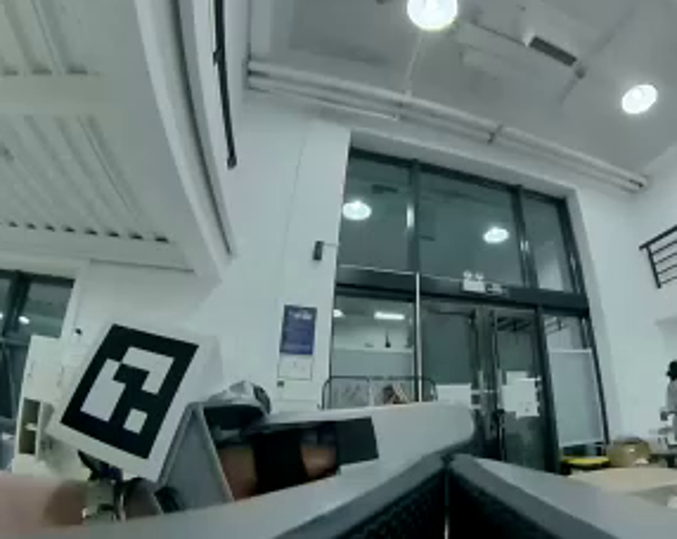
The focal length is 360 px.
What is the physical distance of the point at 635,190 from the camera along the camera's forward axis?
442.7 cm

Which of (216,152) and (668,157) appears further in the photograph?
(668,157)

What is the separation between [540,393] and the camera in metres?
3.480

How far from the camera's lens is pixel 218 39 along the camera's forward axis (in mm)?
2504

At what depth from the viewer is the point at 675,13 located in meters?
2.742

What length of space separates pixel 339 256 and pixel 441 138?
2083 millimetres

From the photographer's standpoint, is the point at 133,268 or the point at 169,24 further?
the point at 133,268

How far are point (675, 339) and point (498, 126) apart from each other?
4046 millimetres

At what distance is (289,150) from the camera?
13.192 feet

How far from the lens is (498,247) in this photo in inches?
168.09

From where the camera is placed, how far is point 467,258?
4126 mm

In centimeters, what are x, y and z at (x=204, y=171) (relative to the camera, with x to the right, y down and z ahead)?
(-88.7, -63.2, 239.1)

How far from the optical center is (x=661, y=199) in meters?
3.929

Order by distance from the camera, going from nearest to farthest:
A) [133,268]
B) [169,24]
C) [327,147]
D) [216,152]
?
1. [169,24]
2. [216,152]
3. [133,268]
4. [327,147]

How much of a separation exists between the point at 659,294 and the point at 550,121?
127.46 inches

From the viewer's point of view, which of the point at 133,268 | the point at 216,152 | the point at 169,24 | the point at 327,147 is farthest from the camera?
the point at 327,147

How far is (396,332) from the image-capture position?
11.804ft

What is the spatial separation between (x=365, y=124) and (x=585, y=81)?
3320 mm

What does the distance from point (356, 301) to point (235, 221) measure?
1413 mm

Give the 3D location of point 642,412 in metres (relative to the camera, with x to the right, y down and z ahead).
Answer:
(3.591, 1.791, 3.128)

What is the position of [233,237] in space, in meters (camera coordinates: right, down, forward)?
(-0.897, -0.269, 3.156)

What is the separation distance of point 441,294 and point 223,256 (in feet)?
7.237

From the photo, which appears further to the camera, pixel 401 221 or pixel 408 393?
pixel 401 221
